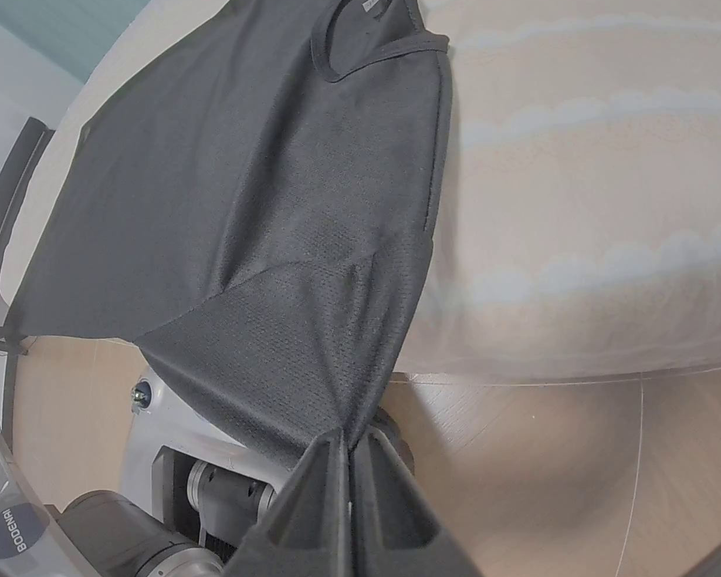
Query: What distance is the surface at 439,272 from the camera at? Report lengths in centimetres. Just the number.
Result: 13.1
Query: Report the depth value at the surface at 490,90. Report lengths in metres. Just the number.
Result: 0.138
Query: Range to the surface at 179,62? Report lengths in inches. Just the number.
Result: 11.5
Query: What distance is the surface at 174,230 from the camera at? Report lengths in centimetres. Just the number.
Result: 19.7
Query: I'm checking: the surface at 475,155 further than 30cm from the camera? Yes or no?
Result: No.
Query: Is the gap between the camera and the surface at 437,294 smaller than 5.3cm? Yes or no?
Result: No.
